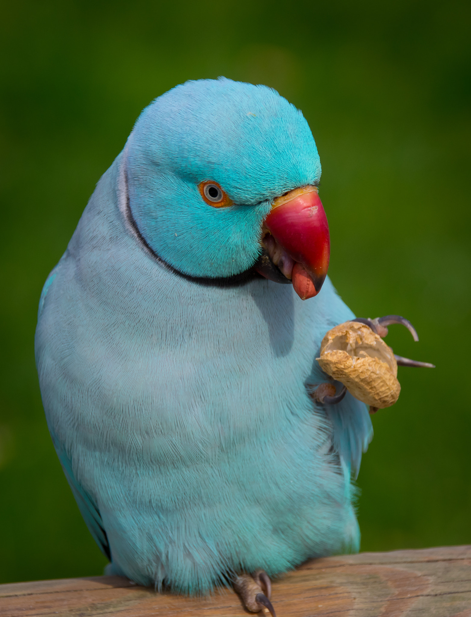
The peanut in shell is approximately 0.015 meters in width.
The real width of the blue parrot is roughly 0.078 meters.
